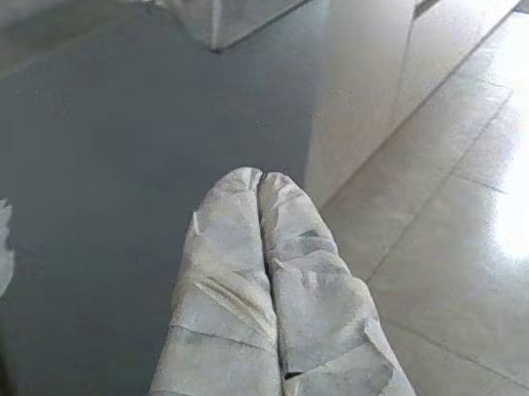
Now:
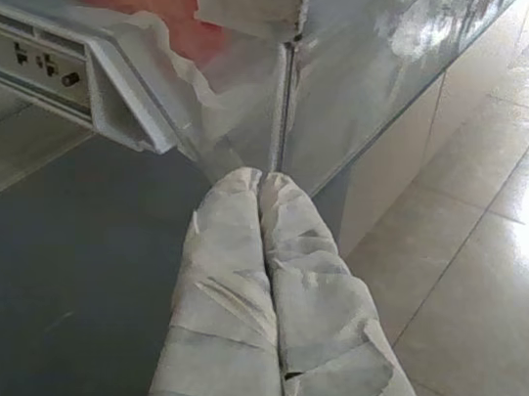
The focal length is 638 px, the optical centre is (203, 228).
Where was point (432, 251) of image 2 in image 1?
[399, 208]
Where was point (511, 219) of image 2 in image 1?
[473, 180]
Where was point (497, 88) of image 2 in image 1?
[463, 67]
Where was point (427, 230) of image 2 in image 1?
[395, 190]
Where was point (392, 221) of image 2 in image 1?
[363, 183]
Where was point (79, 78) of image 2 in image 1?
out of view
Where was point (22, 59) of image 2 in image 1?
out of view
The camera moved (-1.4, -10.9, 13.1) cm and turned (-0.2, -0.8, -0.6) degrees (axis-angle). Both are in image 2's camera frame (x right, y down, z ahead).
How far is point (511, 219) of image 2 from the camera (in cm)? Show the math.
Match in image 1: (473, 180)
Lens distortion: small
Without the rotation = (473, 180) rotated by (0.2, 0.8, 0.6) degrees = (484, 180)
Shift in y = 180 - 219 = -39 px
Pixels from centre = 180 - 228 = -48 px
Depth = (focal length · move down - pixels from centre · move ahead) / shift = (638 · (-10.9) - (-48) · 13.1) / (-39) = (-6954.2 - (-628.8)) / (-39) = -6325.4 / (-39) = 162.2 cm
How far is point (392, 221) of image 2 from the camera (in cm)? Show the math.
Match in image 1: (363, 183)
Lens distortion: small
Without the rotation = (363, 183) rotated by (0.2, 0.8, 0.6) degrees = (373, 182)
Shift in y = 182 - 221 = -39 px
Pixels from centre = 182 - 228 = -46 px
Depth = (focal length · move down - pixels from centre · move ahead) / shift = (638 · (-10.9) - (-46) · 13.1) / (-39) = (-6954.2 - (-602.6)) / (-39) = -6351.6 / (-39) = 162.9 cm
